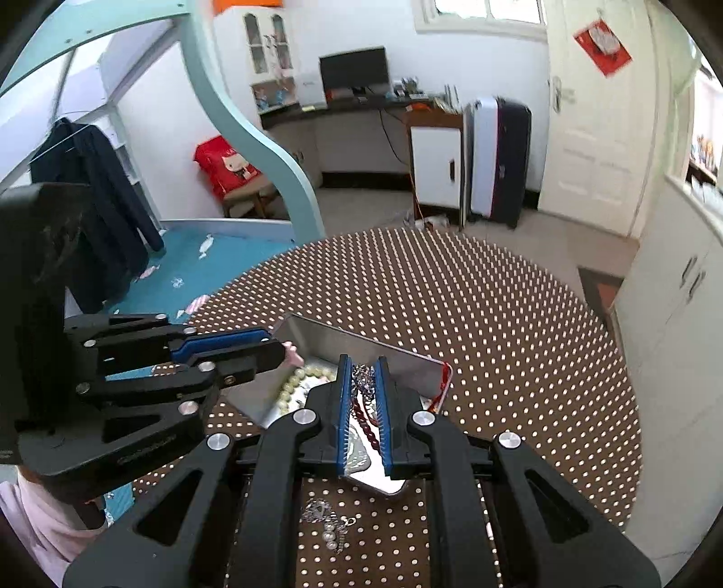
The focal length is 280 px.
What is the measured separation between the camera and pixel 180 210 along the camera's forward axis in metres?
1.443

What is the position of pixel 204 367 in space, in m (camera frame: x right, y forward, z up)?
(-0.071, 0.110, -0.033)

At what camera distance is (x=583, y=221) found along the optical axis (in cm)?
154.5

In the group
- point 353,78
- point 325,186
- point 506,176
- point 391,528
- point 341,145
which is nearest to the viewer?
point 391,528

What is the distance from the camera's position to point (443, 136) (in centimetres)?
122.6

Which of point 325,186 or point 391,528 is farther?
point 325,186

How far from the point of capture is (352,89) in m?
1.648

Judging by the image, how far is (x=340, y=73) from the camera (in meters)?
1.554

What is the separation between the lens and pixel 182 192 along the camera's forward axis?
1.414m

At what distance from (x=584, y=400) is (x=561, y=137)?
1.899 m

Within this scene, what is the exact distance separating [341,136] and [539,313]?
2287 mm

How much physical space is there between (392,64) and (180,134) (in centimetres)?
149.4

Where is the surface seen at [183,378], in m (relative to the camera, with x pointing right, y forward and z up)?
(-0.075, 0.097, -0.035)

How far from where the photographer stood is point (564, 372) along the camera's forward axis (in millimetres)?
220

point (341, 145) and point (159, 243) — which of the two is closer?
point (159, 243)

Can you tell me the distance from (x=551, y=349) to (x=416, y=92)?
1824 mm

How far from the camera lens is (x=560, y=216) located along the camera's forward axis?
163.7cm
